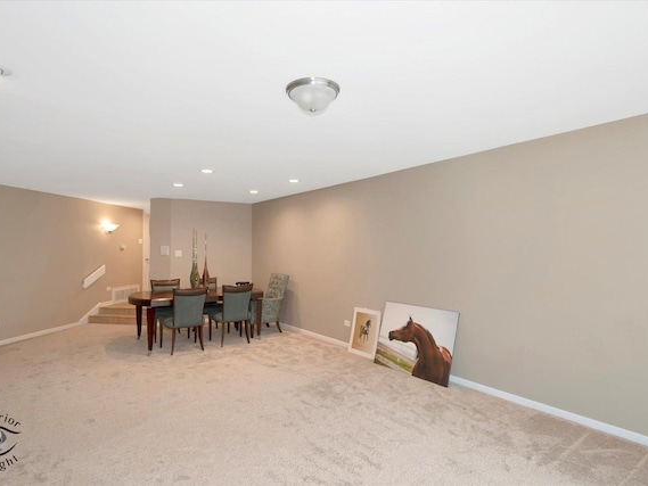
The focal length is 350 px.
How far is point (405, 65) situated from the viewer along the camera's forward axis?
1.98m

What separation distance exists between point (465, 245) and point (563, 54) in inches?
89.8

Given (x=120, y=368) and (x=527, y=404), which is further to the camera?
(x=120, y=368)

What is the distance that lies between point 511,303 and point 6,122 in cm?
476

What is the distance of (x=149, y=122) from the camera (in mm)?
2779

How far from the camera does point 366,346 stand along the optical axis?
16.0ft

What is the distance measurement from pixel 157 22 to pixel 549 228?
136 inches

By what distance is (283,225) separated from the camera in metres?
6.67

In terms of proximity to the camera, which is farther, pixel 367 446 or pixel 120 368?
pixel 120 368

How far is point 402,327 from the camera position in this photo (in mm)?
4425

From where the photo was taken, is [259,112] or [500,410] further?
[500,410]

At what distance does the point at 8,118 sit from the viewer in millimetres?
2664

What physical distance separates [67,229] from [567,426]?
7.84 meters

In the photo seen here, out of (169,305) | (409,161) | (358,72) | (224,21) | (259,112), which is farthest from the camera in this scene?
(169,305)

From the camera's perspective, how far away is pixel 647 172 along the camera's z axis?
9.15ft

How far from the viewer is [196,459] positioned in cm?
247

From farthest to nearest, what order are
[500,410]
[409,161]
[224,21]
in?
1. [409,161]
2. [500,410]
3. [224,21]

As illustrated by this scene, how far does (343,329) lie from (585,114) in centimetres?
393

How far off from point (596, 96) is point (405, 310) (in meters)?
2.87

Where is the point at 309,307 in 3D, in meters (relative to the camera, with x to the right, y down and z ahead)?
(-0.26, 1.13, 6.03)

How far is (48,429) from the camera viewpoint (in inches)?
111

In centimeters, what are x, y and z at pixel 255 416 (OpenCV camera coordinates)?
(-62, 156, 312)

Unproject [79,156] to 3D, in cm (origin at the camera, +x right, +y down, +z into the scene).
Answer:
(-267, -94, 373)
